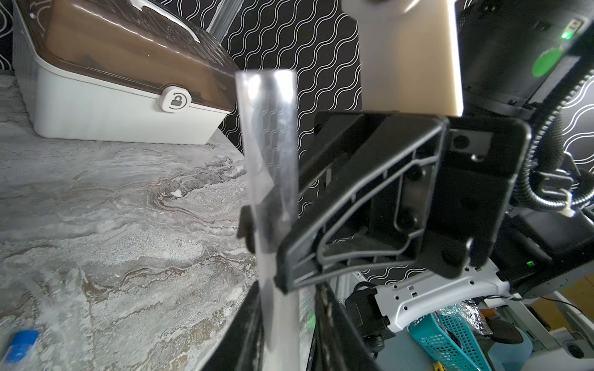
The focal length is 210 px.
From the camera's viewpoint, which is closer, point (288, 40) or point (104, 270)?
point (104, 270)

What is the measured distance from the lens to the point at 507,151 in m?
0.089

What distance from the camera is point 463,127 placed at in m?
0.098

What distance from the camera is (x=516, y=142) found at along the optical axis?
0.088 m

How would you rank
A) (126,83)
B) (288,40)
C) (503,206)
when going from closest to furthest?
(503,206) < (126,83) < (288,40)

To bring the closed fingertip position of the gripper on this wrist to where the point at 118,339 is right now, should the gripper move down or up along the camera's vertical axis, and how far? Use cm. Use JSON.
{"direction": "down", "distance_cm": 13.2}

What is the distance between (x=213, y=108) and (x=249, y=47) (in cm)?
26.9

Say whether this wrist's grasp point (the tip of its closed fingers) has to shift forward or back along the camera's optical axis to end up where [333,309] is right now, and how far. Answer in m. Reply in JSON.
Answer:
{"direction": "back", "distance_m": 0.021}

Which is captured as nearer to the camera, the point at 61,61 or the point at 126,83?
the point at 61,61

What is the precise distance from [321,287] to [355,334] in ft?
0.072

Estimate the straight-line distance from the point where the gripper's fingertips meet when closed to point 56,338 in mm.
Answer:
296

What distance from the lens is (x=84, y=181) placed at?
326 mm

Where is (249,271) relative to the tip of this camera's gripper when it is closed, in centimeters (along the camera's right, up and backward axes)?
(-9.0, -13.5, -33.1)

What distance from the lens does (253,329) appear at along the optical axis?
0.072m

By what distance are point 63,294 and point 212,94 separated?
0.370 metres

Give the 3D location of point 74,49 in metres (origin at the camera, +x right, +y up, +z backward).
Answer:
(-0.280, 0.150, -0.265)

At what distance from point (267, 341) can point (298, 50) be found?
625mm

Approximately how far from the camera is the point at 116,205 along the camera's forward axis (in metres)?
0.335

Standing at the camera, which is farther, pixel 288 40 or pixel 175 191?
pixel 288 40

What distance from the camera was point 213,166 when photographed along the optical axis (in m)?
0.554

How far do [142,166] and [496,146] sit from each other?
0.502 meters

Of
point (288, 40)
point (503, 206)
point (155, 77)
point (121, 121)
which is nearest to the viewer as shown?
point (503, 206)

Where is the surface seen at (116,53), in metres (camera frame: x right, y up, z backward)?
(-0.251, 0.162, -0.294)

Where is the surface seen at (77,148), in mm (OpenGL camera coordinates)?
(-362, 41, -349)

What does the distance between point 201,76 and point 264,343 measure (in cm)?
43.6

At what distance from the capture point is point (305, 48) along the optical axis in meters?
0.566

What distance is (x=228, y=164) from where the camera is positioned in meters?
0.610
